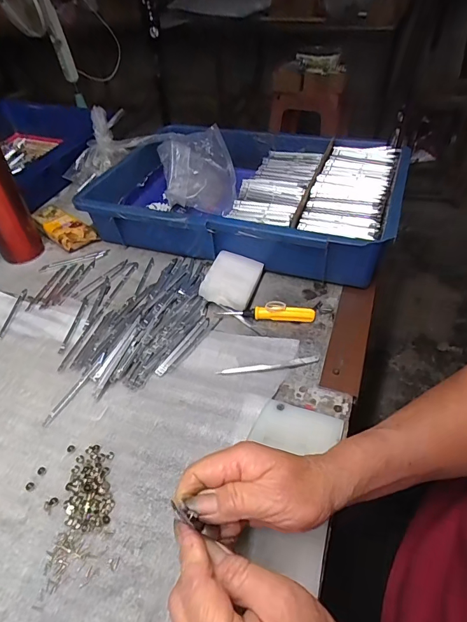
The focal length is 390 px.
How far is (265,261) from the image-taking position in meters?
0.498

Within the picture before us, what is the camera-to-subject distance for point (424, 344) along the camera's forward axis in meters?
1.162

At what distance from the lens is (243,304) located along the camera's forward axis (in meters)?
0.458

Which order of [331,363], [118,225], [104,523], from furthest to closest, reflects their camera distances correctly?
[118,225] → [331,363] → [104,523]

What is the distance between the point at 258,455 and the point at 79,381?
0.769 feet

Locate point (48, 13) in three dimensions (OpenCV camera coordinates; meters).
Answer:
(-0.653, -1.050, 1.374)

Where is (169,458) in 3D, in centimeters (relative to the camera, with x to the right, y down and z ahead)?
(-5.7, 13.0, 34.5)

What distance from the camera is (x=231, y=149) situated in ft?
2.132

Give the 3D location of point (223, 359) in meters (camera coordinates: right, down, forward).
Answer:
(-0.011, 0.053, 0.421)

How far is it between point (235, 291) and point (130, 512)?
255 millimetres

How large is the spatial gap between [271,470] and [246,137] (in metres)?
0.560

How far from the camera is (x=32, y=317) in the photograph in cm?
48.1

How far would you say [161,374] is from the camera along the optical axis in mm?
409

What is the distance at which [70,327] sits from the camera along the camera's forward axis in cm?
46.8

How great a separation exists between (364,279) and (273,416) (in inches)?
8.25

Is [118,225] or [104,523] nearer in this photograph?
[104,523]

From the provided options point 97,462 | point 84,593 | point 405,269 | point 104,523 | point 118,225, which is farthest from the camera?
point 405,269

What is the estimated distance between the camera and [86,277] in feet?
1.748

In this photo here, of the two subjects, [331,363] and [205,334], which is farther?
[205,334]

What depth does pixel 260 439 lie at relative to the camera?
1.136 feet

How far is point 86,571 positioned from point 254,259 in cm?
36.3

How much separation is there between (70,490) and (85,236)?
362 mm
